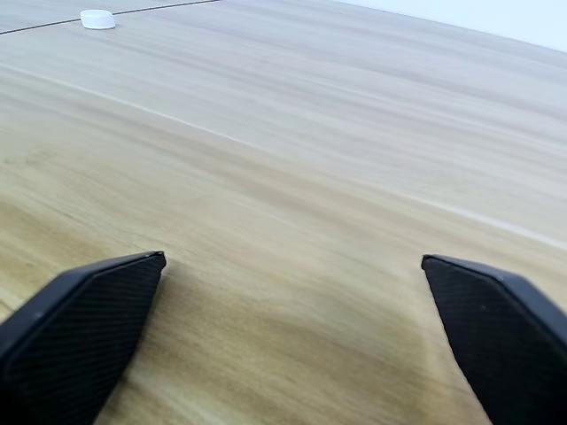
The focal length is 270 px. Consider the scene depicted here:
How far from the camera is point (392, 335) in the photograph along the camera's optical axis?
0.309 feet

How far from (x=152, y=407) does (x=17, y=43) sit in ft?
1.186

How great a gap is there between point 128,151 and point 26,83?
0.130 meters

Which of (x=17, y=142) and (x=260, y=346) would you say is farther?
(x=17, y=142)

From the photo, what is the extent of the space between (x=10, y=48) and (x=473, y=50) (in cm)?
53.4

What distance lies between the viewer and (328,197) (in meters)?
0.141

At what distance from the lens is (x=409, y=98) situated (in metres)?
0.233

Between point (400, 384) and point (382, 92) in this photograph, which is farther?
point (382, 92)

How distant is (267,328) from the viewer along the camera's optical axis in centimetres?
9.3

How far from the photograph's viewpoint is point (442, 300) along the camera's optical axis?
7.7 centimetres

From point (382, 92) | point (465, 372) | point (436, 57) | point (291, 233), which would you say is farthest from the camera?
point (436, 57)

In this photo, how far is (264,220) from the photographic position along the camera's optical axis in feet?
0.418

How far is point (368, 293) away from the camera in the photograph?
10.5 cm

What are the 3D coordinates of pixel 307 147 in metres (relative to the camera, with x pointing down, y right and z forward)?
(-0.053, 0.015, 0.171)

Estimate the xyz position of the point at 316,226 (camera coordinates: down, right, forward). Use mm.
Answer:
(-2, 15, 127)

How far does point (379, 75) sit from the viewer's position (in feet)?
0.864

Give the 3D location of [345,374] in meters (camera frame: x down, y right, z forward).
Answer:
(0.045, 0.019, 0.085)

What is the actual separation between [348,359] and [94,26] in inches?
15.25

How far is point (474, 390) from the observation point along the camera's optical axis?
0.070 m

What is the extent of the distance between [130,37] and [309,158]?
0.258 m

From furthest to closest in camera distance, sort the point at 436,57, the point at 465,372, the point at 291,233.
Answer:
the point at 436,57 → the point at 291,233 → the point at 465,372

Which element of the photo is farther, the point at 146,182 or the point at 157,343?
the point at 146,182

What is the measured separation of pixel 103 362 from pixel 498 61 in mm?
493
